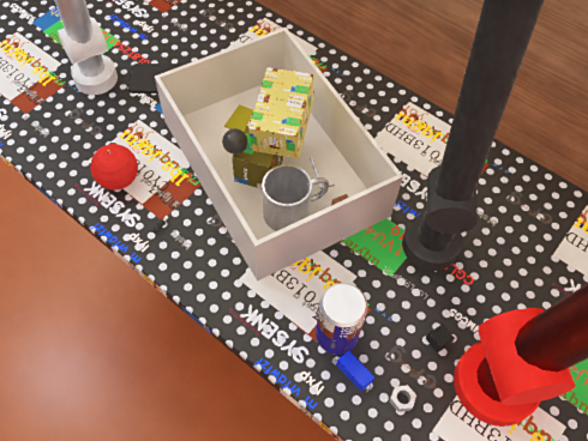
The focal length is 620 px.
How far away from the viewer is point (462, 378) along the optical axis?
89.1cm

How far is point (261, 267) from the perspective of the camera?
96.5cm

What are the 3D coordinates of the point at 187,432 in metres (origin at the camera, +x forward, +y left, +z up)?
(1.759, 0.304, -0.607)

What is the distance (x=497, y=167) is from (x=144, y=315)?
1232mm

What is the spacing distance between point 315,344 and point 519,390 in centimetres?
30.6

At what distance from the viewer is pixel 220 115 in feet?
3.840

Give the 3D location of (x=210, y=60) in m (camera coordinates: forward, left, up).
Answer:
(1.090, 0.148, 0.285)

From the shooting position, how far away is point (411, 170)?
112.0 cm

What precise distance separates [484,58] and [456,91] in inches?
27.18

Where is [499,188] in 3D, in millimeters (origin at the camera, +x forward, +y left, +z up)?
(1104, -365, 57)

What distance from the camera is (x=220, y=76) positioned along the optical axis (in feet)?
3.721

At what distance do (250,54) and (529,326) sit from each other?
67.8cm

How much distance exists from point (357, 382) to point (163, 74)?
606mm

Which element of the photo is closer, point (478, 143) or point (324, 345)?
point (478, 143)

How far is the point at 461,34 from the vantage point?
1205 millimetres

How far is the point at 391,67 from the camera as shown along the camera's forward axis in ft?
4.573

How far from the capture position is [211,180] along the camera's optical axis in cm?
98.5

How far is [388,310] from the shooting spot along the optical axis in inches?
38.51

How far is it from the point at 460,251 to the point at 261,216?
33.4 cm
